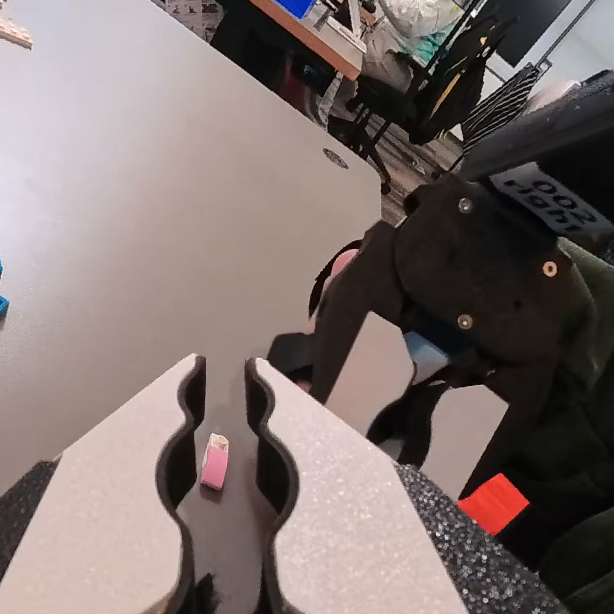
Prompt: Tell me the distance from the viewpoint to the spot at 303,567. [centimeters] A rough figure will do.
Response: It's roughly 7 cm from the lens.

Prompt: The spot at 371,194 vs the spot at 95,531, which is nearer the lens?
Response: The nearer one is the spot at 95,531.

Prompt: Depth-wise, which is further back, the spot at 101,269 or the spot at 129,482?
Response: It's the spot at 101,269.

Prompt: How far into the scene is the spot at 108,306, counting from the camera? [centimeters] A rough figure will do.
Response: Its depth is about 23 cm.

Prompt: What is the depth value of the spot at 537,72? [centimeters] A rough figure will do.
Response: About 440 cm from the camera.

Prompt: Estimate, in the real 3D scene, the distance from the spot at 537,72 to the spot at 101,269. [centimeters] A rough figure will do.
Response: Roughly 471 cm.

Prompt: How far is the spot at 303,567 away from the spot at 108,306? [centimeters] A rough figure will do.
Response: About 18 cm apart.

